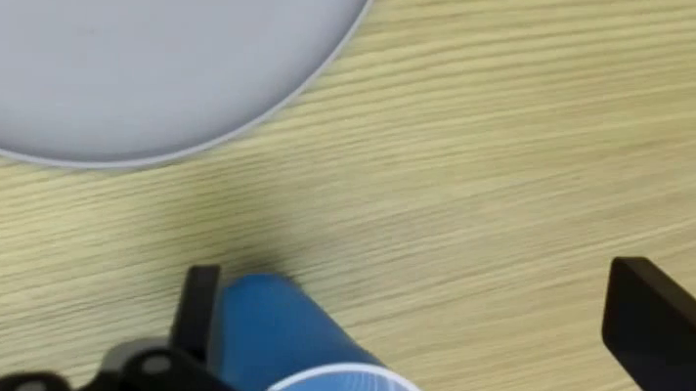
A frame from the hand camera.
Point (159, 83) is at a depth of 31 cm.
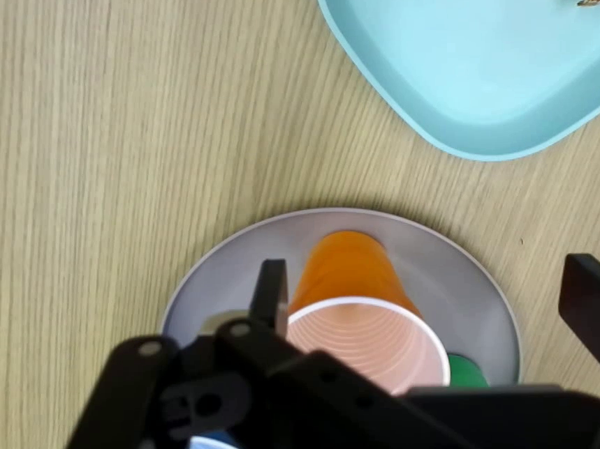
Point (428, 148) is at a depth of 32 cm.
